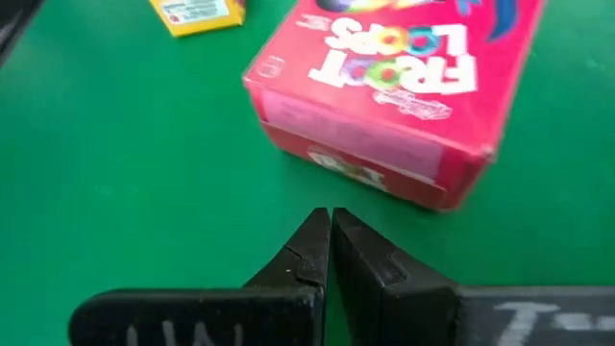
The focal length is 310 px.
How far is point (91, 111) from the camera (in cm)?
17.1
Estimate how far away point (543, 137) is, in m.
0.111
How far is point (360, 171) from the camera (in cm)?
10.7
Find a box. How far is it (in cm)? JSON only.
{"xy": [381, 77], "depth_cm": 8.7}
